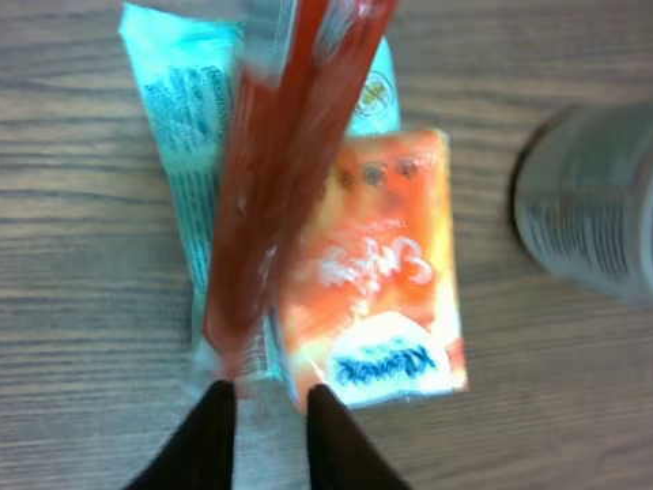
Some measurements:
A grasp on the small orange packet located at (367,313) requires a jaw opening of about 4.8 centimetres.
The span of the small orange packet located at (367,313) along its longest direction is 7.4 centimetres.
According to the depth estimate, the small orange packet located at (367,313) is 12.3 centimetres from the camera.
